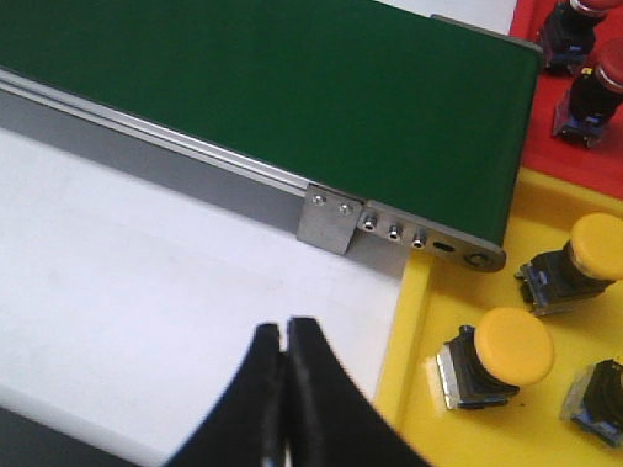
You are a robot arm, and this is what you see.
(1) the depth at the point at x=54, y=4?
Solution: 0.369 m.
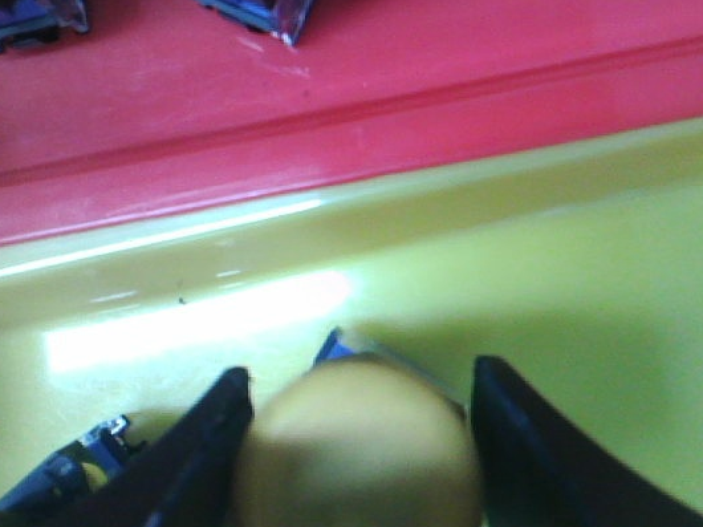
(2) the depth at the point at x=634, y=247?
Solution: 0.169 m.
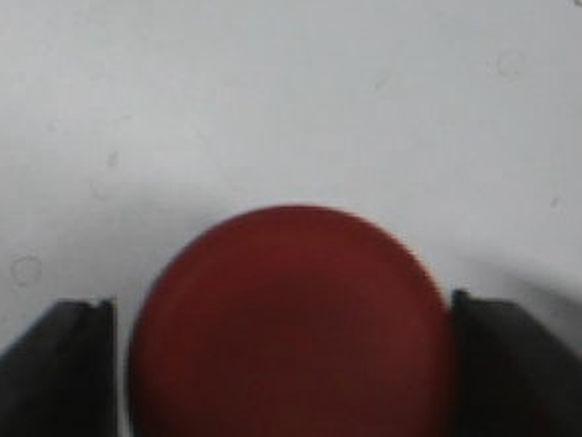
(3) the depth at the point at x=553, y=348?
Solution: 0.110 m.
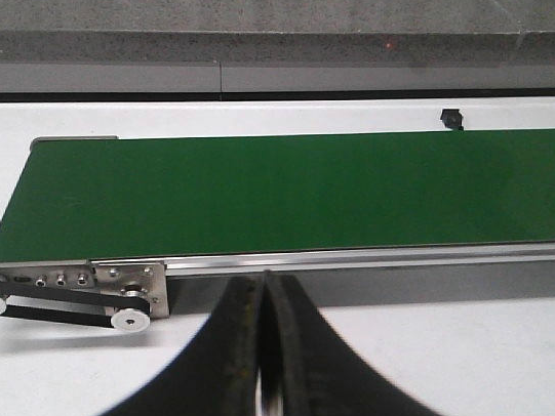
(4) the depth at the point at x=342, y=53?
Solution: 0.627 m.
